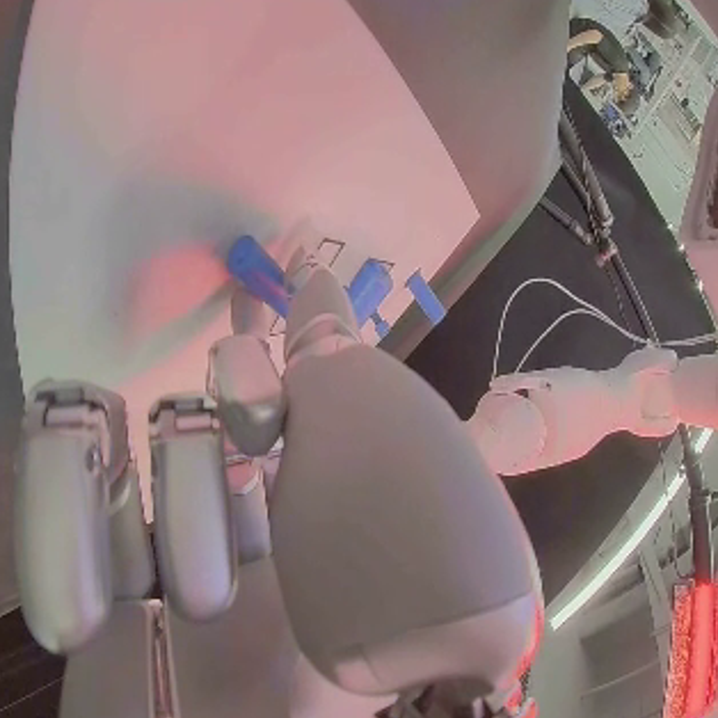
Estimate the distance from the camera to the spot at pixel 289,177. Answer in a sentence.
In camera coordinates, the spot at pixel 289,177 has a depth of 4.3 inches.
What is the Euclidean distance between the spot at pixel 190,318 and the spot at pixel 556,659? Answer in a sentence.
The straight-line distance between the spot at pixel 190,318 and the spot at pixel 556,659 is 108.4 inches.
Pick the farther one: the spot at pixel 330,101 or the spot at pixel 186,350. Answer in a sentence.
Between the spot at pixel 330,101 and the spot at pixel 186,350, the one lying at greater depth is the spot at pixel 186,350.
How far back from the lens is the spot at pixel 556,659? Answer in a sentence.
The spot at pixel 556,659 sits 62.8 inches from the camera.
